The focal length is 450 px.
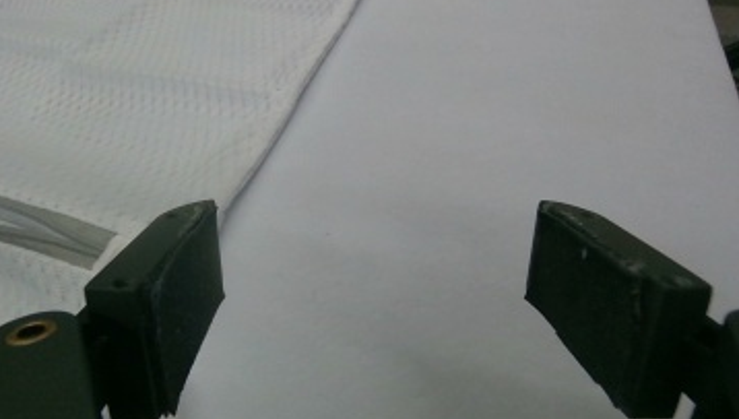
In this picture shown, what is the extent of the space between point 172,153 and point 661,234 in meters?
0.201

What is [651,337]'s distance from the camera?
7.0cm

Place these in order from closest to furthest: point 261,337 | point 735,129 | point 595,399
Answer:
point 595,399 → point 261,337 → point 735,129

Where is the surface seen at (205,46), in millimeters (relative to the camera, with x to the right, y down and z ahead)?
(-98, -97, 264)

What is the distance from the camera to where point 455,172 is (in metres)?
0.184

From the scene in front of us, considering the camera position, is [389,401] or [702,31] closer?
[389,401]

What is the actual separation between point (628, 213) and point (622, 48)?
0.353 ft

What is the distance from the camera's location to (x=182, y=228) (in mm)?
84

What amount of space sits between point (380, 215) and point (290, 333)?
0.056 metres

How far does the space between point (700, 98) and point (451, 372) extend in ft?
0.545

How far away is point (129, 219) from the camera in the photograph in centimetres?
18.1

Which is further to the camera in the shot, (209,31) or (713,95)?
(209,31)

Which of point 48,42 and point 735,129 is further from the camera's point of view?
point 48,42

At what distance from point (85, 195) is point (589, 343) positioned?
0.662ft

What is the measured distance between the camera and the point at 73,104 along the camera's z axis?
0.780ft

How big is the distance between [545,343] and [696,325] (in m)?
0.070

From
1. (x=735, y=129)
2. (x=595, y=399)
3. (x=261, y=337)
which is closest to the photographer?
(x=595, y=399)

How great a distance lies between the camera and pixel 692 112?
19.4cm

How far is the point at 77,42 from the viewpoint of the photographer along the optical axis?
0.282m

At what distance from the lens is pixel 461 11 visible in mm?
264

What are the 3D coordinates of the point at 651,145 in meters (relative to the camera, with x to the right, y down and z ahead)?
(0.113, -0.026, 0.184)

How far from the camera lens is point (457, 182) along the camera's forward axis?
0.181 meters

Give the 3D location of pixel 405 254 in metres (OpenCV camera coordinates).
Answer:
(0.013, 0.016, 0.161)
